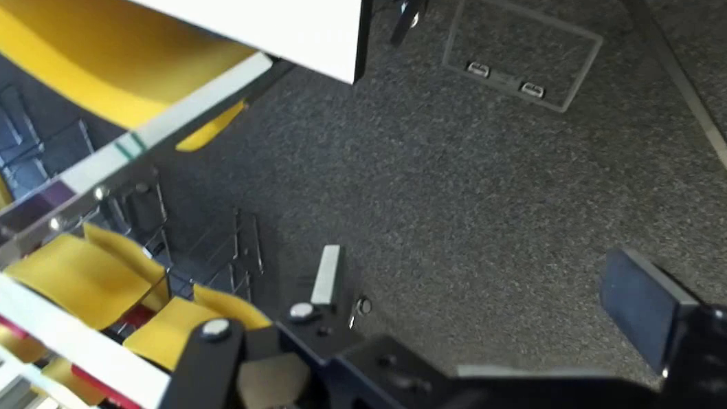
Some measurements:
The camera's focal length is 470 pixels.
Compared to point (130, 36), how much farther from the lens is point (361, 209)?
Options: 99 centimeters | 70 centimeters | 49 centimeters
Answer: 99 centimeters
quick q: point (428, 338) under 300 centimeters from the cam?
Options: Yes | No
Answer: Yes
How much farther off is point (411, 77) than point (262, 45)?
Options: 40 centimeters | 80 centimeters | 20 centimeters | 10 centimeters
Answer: 80 centimeters
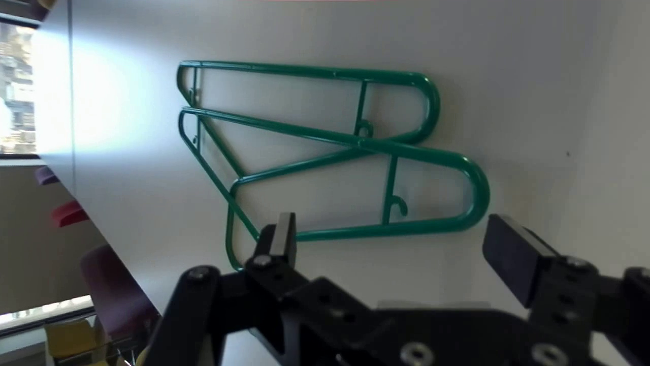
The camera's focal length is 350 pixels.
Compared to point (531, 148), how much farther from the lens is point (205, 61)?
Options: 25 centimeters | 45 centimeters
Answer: 25 centimeters
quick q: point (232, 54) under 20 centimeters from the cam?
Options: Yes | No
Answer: No
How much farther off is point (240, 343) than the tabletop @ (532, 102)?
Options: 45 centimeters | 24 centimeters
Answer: 24 centimeters
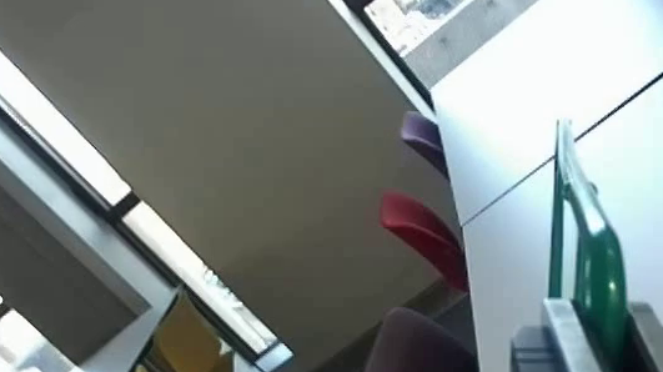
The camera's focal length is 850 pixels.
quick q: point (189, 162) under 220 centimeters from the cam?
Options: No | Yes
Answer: No
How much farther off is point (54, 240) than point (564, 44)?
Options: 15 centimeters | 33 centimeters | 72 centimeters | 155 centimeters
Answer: 155 centimeters
